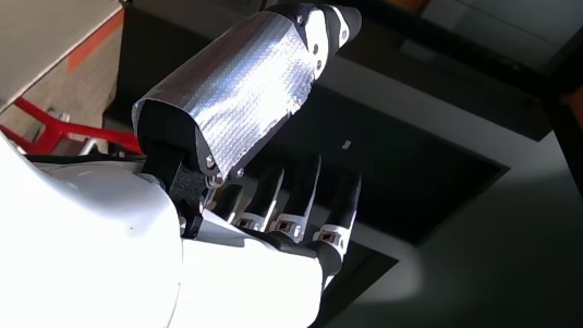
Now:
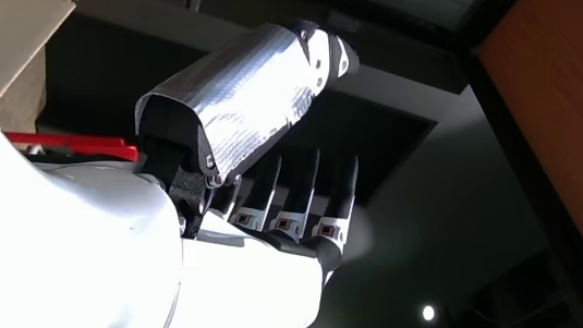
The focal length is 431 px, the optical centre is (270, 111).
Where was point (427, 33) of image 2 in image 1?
[511, 73]
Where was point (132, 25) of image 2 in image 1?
[203, 32]
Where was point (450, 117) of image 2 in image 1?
[526, 164]
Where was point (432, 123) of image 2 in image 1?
[503, 168]
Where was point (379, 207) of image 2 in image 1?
[433, 250]
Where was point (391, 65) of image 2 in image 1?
[464, 101]
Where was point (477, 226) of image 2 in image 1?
[544, 288]
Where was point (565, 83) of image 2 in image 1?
out of view
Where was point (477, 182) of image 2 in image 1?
[549, 240]
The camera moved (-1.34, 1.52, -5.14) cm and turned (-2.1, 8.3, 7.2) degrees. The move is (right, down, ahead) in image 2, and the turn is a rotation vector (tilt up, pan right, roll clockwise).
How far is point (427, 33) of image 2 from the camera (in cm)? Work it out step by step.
Match in image 1: (511, 73)
Lens distortion: small
With the camera's turn undone = (511, 73) rotated by (2.1, -8.3, -7.2) degrees = (429, 36)
Parallax in y = 36 − 33 = 3 px, too small to triangulate
Depth by eye ≈ 88.7 cm
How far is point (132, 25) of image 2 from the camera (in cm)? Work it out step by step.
Match in image 1: (203, 32)
Lens distortion: small
With the camera's turn undone = (203, 32) rotated by (2.1, -8.3, -7.2) degrees = (126, 26)
Parallax in x = 126 − 132 = -6 px, too small to triangulate
Depth by eye ≈ 239.9 cm
